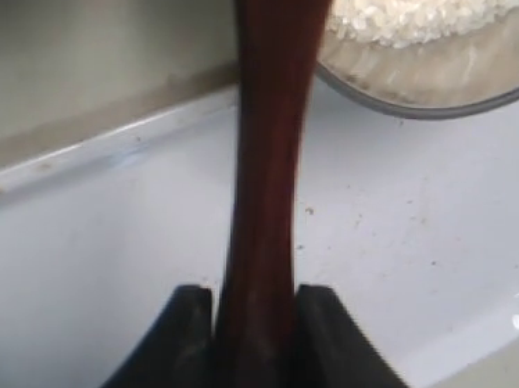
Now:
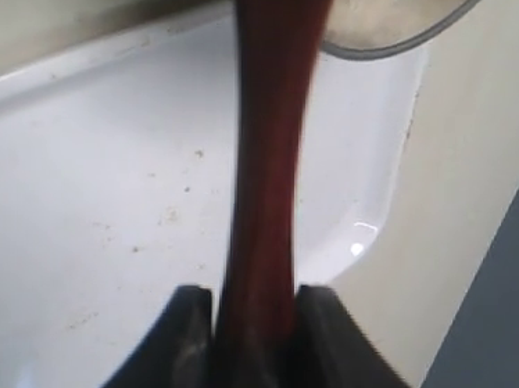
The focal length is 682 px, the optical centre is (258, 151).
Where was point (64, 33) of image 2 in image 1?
[154, 96]
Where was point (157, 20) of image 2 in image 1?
hidden
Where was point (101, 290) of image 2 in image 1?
hidden
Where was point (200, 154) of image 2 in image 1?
[310, 211]
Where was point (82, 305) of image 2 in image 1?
hidden
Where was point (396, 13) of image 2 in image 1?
[491, 65]
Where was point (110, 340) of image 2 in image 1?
out of view
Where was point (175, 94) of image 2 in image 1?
hidden
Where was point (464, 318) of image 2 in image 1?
out of view
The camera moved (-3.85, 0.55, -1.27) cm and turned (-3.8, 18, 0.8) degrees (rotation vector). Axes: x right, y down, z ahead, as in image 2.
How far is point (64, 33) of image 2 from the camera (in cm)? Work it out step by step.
Match in image 1: (154, 96)
Lens distortion: small
Without the rotation = (154, 96) rotated by (3.8, -18, -0.8) degrees = (-88, 45)
Disparity in x = -88 - 64 = -152 px
Pixels from centre = -88 - 258 = -346 px
Depth = (focal length * move right - pixels from centre * move ahead) / disparity = (682 * (-3.85) - (-346) * (-1.27)) / (-152) = (-2625.7 - 439.42) / (-152) = -3065.12 / (-152) = 20.2 cm
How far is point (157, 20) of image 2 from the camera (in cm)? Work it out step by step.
Match in image 1: hidden, so can't triangulate
Depth ~ 21.0 cm
